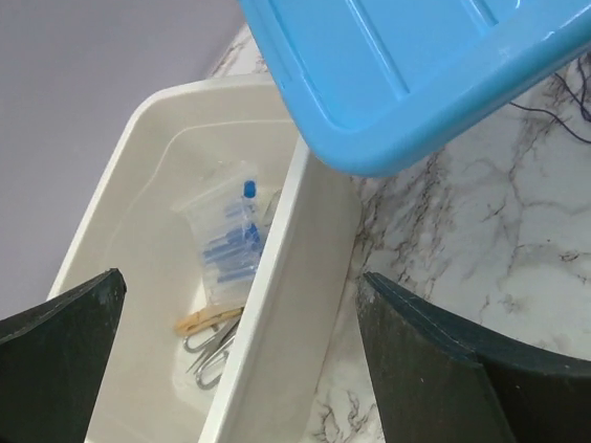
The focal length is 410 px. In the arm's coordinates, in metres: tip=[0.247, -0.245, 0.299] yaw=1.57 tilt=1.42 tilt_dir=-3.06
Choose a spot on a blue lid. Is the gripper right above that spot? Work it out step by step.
Blue lid: at (387, 65)
Spot straight below the gripper: (410, 391)
Offset right in the image: about 0.064 m (measured in the arm's xy plane; from this camera angle, the point appears left of the landing spot)
Offset up in the image: about 0.110 m
Image right, in the arm's axes = (cos(yaw), sin(yaw)) = (cos(1.57), sin(1.57)) = (0.001, 1.000)
Image up, in the arm's axes = (-sin(yaw), cos(yaw)) = (-1.000, 0.001)
Move = offset right * image right + offset up * image up = 0.064 * (0.001, 1.000) + 0.110 * (-1.000, 0.001) = (-0.110, 0.064) m
Target = tip + move = (0.247, -0.245) + (-0.110, 0.064) = (0.137, -0.181) m
Length of the move = sqrt((-0.110)^2 + 0.064^2) = 0.127 m
Lined up (within 0.02 m)? 0.127 >= 0.02, so no
